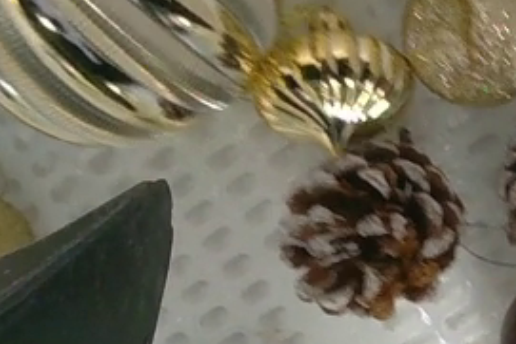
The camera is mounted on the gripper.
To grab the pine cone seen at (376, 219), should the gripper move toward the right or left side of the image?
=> right
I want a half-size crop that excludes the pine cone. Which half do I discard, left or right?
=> right
